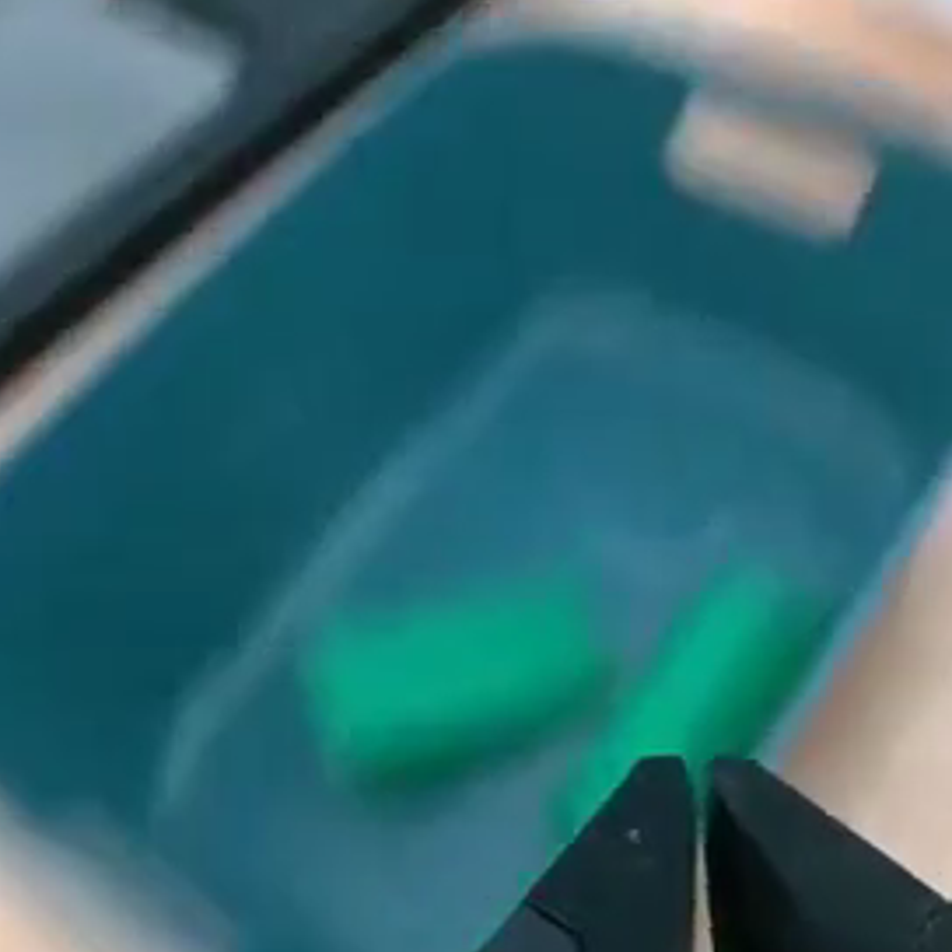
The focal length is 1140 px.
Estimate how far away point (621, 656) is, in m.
0.26
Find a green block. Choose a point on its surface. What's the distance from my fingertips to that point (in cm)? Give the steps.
Where the fingertips would meet: pixel (688, 814), depth ≈ 11.0 cm
Green block: pixel (446, 680), depth ≈ 23.6 cm
Ahead = object depth - fingertip depth = 23.6 - 11.0 = 12.6 cm
Right of the fingertips ≈ -3.9 cm
Down from the fingertips ≈ -0.6 cm
Straight-line distance = √(ahead² + right² + down²) = √(12.6² + (-3.9)² + (-0.6)²) = 13.2 cm
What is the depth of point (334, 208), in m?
0.24
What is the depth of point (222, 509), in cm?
24.4
